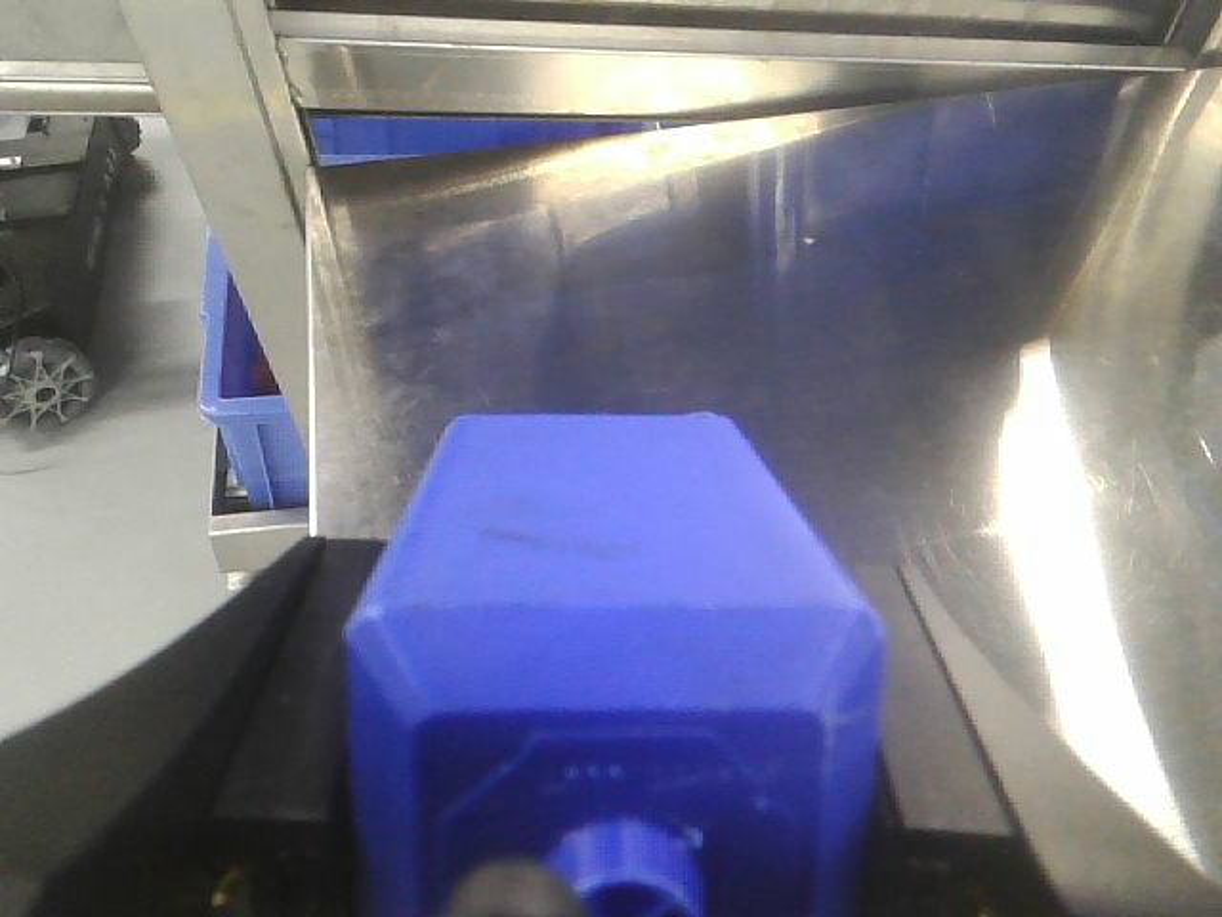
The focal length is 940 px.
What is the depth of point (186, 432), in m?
1.395
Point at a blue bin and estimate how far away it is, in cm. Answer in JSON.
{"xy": [617, 658], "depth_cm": 7.4}
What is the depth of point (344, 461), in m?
0.401
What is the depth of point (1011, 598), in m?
0.366
